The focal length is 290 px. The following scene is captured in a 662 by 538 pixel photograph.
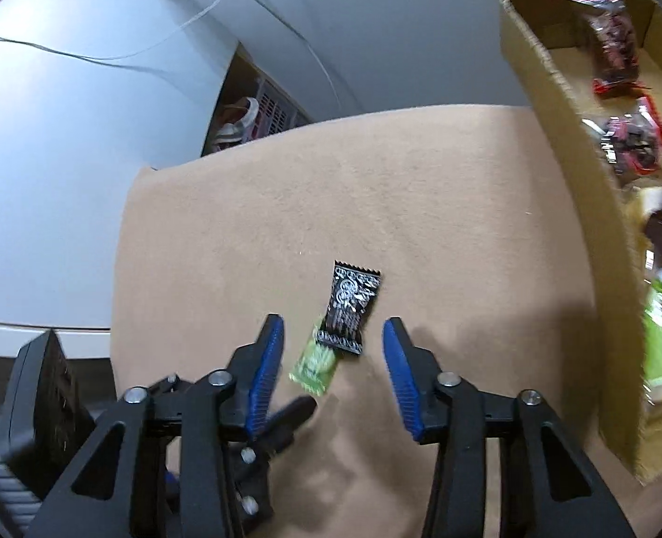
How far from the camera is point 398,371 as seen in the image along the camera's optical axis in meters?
0.095

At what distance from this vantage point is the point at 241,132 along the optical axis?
589mm

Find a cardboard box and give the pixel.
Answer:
(577,174)

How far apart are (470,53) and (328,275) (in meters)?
0.592

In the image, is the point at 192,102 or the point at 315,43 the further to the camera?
the point at 315,43

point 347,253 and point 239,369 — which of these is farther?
point 347,253

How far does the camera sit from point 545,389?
0.372 ft

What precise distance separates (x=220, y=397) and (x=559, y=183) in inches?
7.21

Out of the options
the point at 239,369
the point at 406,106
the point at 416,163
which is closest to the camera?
the point at 239,369

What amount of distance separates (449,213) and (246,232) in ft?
0.470

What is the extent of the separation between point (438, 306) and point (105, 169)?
44.2 centimetres

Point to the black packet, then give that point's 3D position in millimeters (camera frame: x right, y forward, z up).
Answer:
(352,310), at (12, 159, -23)

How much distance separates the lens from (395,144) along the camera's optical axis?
0.164 meters

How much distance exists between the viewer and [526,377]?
0.120m

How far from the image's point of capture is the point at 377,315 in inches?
6.32

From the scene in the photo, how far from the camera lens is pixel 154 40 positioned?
0.996 ft

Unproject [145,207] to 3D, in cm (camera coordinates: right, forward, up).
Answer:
(-22.9, 29.6, 7.2)

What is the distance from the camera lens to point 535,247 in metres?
0.124

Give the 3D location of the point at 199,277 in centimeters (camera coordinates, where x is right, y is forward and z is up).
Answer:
(-11.4, 23.2, -0.8)
